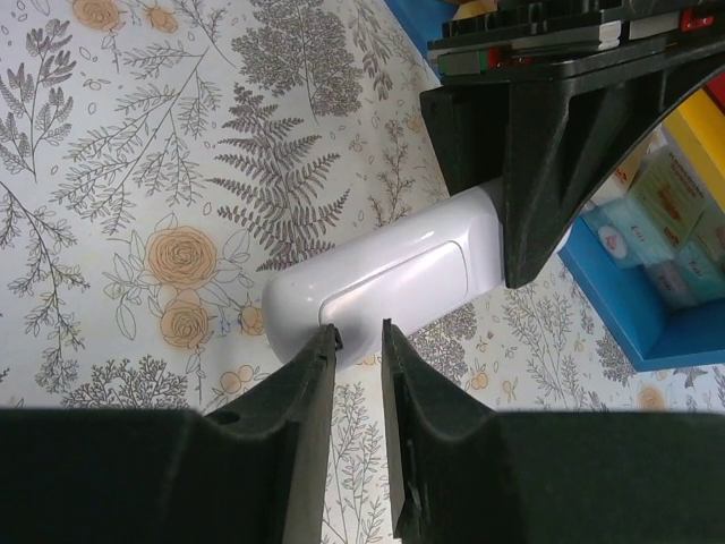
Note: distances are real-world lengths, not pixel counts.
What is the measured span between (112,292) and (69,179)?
7.1 centimetres

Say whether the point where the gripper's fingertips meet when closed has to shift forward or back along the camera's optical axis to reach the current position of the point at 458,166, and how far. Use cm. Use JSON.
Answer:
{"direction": "forward", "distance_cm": 3.5}

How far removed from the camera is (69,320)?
0.757 ft

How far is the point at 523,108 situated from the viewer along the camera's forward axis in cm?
14.2

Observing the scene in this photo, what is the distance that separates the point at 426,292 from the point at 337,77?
0.855ft

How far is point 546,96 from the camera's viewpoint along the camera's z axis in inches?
5.28

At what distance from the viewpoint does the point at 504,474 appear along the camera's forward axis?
36 millimetres

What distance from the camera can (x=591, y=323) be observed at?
0.406m

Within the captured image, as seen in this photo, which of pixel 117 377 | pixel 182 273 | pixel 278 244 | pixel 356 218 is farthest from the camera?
pixel 356 218

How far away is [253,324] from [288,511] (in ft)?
0.705

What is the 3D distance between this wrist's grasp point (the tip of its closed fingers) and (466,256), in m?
0.052

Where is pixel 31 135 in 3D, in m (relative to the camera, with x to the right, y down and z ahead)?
(-0.187, -0.080, 0.248)

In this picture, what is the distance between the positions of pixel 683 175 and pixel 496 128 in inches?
13.40

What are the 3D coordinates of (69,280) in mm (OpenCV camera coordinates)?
(-157, 2, 236)

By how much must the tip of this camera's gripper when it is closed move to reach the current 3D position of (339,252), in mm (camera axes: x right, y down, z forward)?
(-7, -28, 5)

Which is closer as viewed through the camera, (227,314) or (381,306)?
(381,306)

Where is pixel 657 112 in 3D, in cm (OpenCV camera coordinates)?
(10.9, -6.1, 16.3)

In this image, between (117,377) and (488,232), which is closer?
(488,232)

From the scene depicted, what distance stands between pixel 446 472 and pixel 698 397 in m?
0.525

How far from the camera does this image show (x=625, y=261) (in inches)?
16.28

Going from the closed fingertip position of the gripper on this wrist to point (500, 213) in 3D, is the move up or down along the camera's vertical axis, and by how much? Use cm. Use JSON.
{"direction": "up", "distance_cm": 4.4}

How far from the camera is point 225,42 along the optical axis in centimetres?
32.3

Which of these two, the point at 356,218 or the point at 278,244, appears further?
the point at 356,218

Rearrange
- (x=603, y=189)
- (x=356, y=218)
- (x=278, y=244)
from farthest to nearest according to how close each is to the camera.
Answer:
(x=603, y=189)
(x=356, y=218)
(x=278, y=244)

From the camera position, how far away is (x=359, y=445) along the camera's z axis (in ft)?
0.915

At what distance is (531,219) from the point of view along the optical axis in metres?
0.162

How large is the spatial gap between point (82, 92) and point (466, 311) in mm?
298
